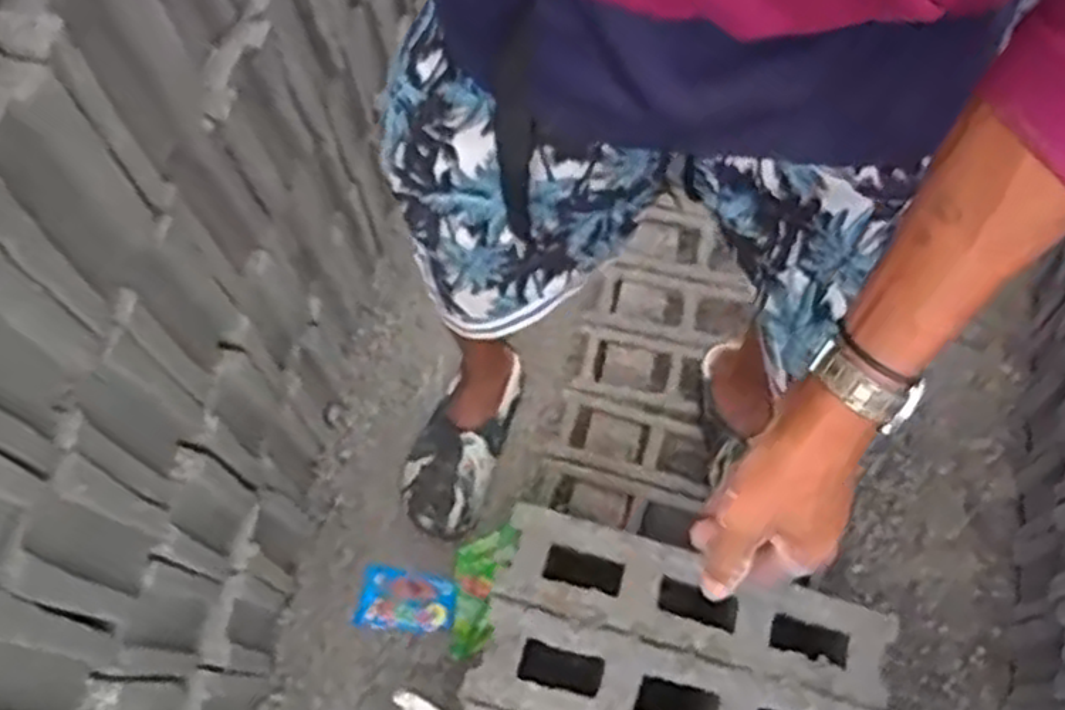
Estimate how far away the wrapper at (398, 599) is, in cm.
116.6
